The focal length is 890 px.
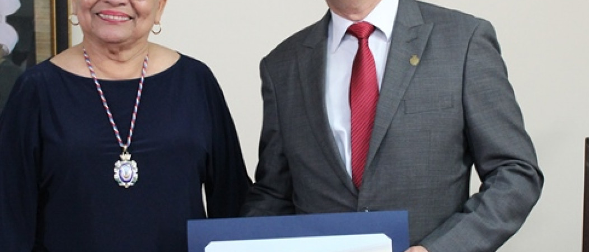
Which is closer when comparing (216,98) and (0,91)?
(216,98)

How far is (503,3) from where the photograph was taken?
11.5 feet

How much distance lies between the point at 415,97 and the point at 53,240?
2.36ft

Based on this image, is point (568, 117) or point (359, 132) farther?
point (568, 117)

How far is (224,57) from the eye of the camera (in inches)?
143

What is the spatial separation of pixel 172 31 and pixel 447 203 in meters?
2.21

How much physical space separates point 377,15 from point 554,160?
81.5 inches

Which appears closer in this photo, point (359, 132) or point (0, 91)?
point (359, 132)

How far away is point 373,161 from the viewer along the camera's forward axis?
160 centimetres

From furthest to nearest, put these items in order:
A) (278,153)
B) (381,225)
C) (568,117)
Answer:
(568,117), (278,153), (381,225)

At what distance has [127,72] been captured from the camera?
67.5 inches

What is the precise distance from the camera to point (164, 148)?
5.49 feet

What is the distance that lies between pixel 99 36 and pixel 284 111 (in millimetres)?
384

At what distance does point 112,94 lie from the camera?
1.68 m

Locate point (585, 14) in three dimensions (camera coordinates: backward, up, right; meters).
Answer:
(-3.47, 0.43, 1.11)

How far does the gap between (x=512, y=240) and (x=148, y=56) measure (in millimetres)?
2234

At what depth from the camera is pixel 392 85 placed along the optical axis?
1606 millimetres

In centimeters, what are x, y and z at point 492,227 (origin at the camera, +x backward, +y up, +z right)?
(-152, -17, 33)

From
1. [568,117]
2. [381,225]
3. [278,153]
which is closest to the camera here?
[381,225]

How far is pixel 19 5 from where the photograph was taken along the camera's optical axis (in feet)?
11.9

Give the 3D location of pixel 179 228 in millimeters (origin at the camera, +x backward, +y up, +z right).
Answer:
(-1672, -194, -218)

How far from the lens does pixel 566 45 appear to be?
3.49 metres

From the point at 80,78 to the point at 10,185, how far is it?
240 millimetres
